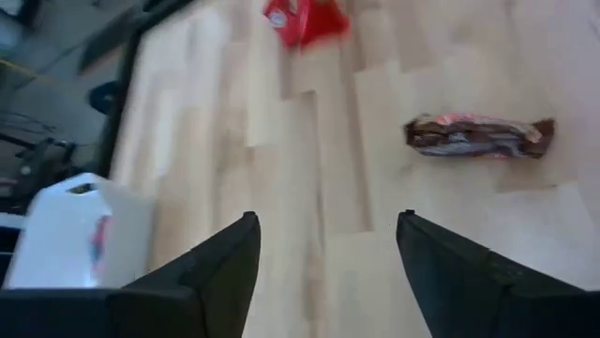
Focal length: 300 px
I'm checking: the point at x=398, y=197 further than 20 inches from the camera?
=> no
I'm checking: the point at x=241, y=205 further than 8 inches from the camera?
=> yes
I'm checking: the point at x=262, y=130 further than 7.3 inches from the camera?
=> yes
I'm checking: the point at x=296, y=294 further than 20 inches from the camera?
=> no
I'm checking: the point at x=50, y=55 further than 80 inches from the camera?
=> yes
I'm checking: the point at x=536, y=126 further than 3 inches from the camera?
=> yes
